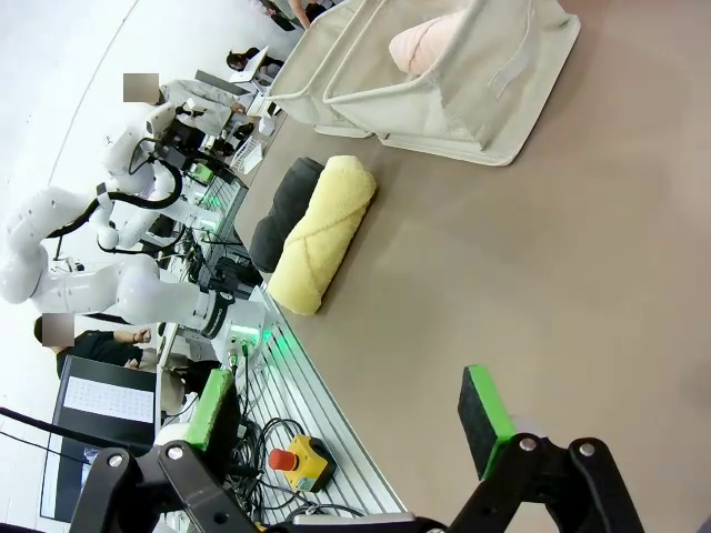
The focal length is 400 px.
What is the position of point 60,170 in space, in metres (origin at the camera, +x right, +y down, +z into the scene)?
(-3.681, -1.286, 3.955)

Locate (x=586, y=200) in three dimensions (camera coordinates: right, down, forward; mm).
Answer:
(188, -60, 291)

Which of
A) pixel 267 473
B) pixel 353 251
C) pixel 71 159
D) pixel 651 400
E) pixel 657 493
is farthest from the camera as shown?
pixel 71 159

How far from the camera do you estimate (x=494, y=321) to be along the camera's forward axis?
0.330 metres

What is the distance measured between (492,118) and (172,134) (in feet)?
2.082

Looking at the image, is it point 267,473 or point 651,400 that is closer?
point 651,400

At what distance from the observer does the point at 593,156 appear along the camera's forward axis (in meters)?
0.294

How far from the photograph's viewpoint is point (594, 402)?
23.4 centimetres

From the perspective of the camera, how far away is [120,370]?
1.199 meters

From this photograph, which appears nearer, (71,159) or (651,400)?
(651,400)

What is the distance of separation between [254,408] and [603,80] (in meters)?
0.957

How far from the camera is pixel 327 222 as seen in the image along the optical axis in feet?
1.723

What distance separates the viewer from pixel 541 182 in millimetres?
335

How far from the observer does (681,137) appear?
8.92 inches

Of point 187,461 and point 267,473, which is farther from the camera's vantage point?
point 267,473

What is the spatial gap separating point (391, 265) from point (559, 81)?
11.02 inches

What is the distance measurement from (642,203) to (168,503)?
331 mm

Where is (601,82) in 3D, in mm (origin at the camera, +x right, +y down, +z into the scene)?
(231, -181, 302)

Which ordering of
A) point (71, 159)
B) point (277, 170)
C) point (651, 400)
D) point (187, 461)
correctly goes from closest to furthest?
1. point (187, 461)
2. point (651, 400)
3. point (277, 170)
4. point (71, 159)

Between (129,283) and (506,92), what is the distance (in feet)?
2.792

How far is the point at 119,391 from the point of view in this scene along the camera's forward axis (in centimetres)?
111.5

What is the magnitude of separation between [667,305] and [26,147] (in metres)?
5.580

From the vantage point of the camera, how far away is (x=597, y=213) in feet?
0.917
